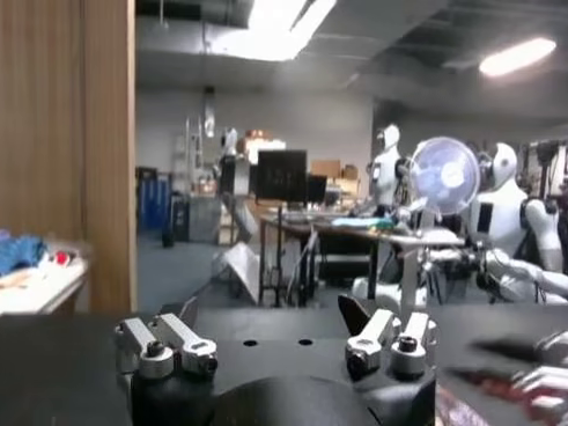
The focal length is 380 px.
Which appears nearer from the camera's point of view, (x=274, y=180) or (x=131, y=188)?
(x=131, y=188)

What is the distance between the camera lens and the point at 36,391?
14.73 inches

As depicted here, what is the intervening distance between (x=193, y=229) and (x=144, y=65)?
3295 mm

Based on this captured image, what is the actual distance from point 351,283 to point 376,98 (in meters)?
4.683

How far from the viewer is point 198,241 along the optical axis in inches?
253.22

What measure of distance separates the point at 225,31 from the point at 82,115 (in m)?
5.941

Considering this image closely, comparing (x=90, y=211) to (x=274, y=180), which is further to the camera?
(x=274, y=180)

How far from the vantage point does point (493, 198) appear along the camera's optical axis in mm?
2050

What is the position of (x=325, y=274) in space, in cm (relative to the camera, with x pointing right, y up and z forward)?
(45.2, -68.7, 427.1)

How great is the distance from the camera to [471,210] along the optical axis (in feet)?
7.087

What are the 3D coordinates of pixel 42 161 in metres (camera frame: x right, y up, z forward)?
(-0.852, 0.181, 1.269)

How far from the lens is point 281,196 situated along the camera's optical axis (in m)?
2.380

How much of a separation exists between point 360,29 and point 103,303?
6136mm

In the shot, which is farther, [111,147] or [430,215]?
[430,215]

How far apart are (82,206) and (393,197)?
2358 mm

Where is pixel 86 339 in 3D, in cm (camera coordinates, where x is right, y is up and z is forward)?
(-27.5, -17.6, 50.4)

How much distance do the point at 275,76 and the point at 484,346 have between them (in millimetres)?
7557

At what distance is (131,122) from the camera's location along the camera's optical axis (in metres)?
0.958

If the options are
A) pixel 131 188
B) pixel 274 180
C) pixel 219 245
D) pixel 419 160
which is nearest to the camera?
pixel 131 188

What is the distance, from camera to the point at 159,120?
7445 mm

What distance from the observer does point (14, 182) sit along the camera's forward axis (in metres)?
1.234

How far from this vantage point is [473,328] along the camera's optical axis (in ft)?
2.136

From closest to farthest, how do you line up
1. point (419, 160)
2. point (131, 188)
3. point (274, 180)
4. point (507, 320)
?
point (507, 320)
point (131, 188)
point (419, 160)
point (274, 180)
